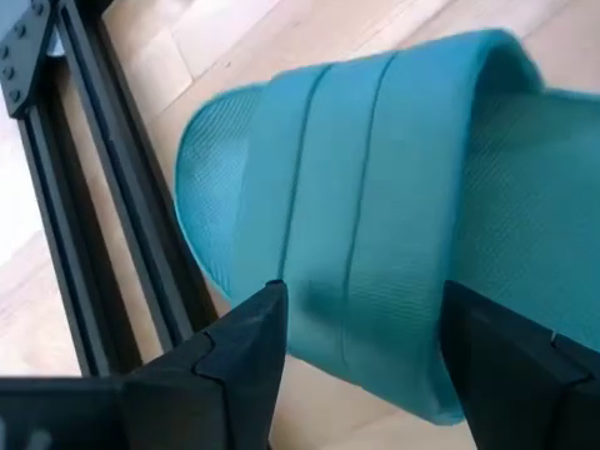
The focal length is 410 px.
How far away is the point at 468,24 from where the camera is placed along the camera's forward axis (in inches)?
6.16

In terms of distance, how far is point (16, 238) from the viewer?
0.853 ft

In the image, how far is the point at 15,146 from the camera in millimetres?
277

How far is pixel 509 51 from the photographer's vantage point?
99 millimetres

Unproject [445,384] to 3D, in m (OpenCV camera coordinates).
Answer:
(0.033, 0.036, 0.090)

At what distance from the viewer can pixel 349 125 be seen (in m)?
0.108

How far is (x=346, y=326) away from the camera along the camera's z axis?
0.104 meters

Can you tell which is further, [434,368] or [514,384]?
[434,368]

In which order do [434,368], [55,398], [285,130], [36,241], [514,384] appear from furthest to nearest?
[36,241] → [285,130] → [434,368] → [514,384] → [55,398]

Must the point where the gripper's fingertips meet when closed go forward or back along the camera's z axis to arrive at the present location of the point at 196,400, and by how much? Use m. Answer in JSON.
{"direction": "back", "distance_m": 0.056}

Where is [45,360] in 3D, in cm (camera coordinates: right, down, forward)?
(-14.3, 7.6, 23.0)

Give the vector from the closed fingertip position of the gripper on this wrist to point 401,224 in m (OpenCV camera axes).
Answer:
(0.010, -0.020, -0.013)

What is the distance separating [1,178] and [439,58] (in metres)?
0.296

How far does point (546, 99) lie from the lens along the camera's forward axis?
110 millimetres

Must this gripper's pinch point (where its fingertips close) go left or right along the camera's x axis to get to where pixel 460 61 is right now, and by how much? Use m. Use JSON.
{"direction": "right", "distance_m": 0.023}

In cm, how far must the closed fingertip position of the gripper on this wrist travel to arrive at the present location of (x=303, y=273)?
1.5

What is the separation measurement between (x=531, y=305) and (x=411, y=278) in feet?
0.135

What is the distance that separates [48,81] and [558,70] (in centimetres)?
28.4

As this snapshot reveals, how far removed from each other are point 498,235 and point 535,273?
1.4 centimetres

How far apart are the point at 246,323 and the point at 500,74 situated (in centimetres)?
9.3

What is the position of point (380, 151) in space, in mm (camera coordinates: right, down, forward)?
(20, -18, 101)

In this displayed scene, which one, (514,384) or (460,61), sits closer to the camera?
(514,384)

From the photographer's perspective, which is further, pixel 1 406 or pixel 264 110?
pixel 264 110

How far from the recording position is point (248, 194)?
0.131m

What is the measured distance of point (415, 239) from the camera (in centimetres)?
9.3

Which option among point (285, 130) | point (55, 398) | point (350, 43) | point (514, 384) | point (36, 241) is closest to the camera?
point (55, 398)

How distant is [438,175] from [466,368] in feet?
0.136
